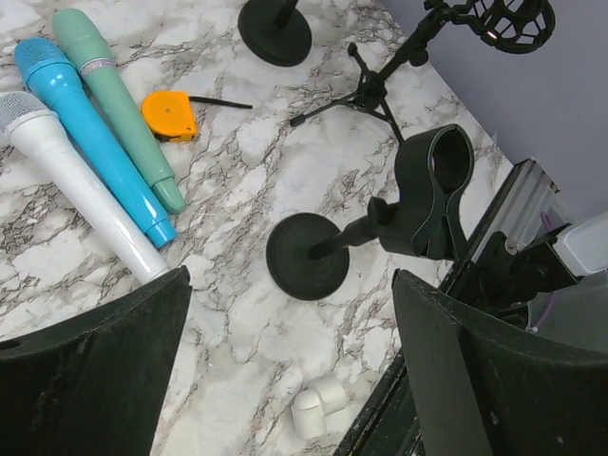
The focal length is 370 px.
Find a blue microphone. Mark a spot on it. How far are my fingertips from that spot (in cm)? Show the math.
Where the fingertips would meet: at (290, 279), depth ≈ 14.9 cm
Blue microphone: at (49, 75), depth ≈ 35.3 cm
Forward = object depth − fingertip depth = 35.3 − 14.9 = 20.4 cm
Right of the fingertips ≈ -24.0 cm
Down from the fingertips ≈ -16.9 cm
Straight-line distance = √(forward² + right² + down²) = √(20.4² + (-24.0)² + (-16.9)²) = 35.7 cm
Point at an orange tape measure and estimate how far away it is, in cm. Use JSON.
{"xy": [167, 113], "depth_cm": 41.7}
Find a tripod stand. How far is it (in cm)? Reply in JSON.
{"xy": [368, 95], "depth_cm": 50.8}
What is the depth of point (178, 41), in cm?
47.0
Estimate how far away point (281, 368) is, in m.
0.42
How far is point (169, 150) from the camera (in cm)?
42.9
